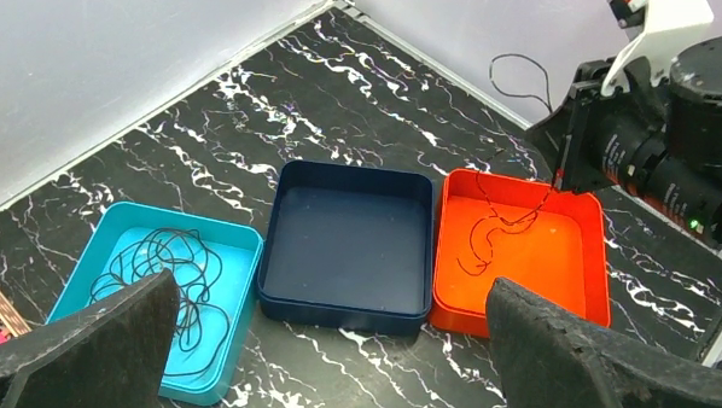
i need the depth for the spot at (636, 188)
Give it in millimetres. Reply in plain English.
Seen from the camera, the spot at (636, 188) lies at a depth of 364 millimetres.
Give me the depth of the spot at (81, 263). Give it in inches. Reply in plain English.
The depth of the spot at (81, 263) is 21.1 inches.
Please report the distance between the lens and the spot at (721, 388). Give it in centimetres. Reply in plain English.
In camera coordinates, the spot at (721, 388) has a depth of 7.0 centimetres.
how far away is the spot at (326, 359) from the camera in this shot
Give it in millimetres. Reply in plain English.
Along the camera's viewing axis, the spot at (326, 359) is 554 millimetres out.
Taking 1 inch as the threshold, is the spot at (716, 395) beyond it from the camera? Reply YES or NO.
YES.
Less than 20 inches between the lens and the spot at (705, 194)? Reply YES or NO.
YES.
